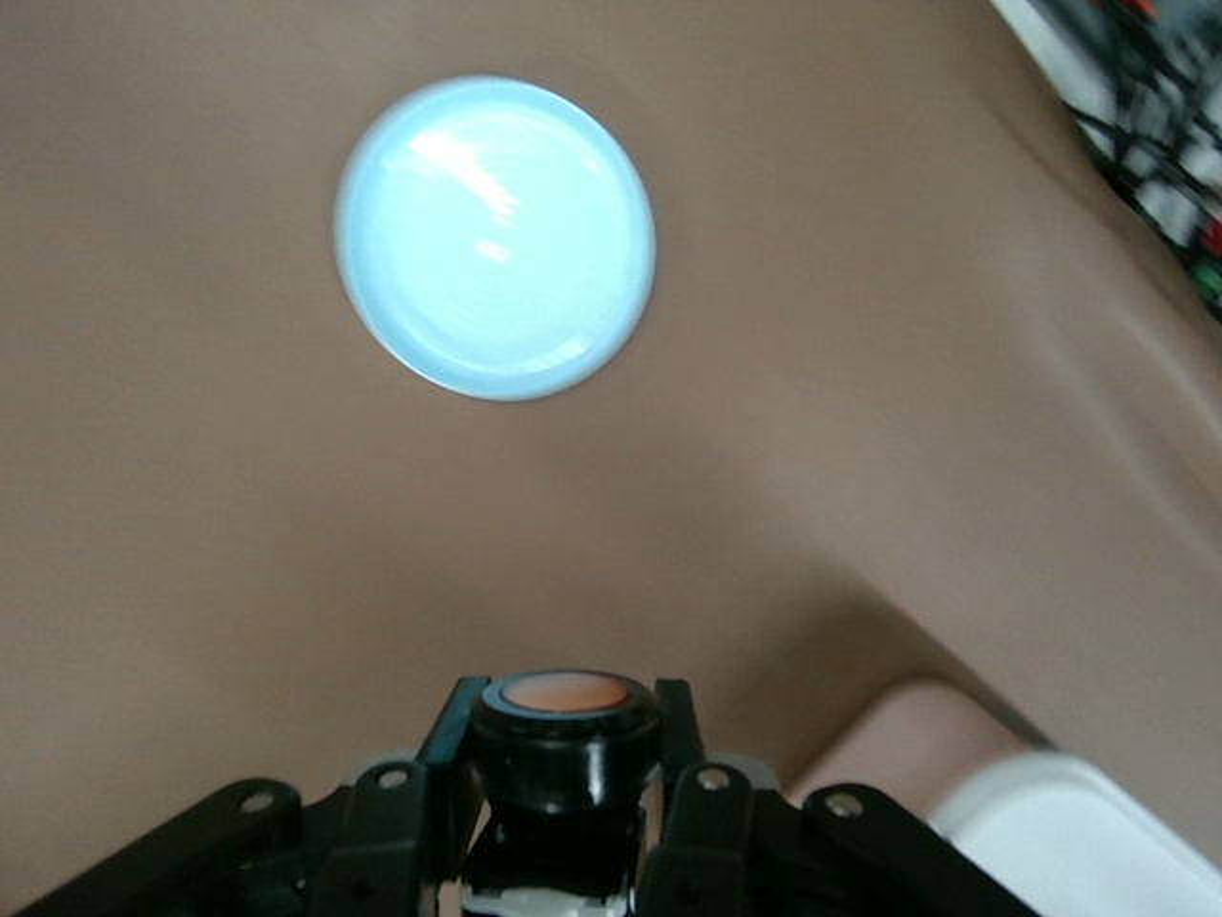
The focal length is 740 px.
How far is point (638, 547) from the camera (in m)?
0.519
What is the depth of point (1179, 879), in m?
0.438
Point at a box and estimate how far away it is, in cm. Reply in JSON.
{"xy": [1098, 831], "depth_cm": 42.3}
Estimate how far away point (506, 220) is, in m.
0.457
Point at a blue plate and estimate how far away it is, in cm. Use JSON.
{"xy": [495, 239], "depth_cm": 45.9}
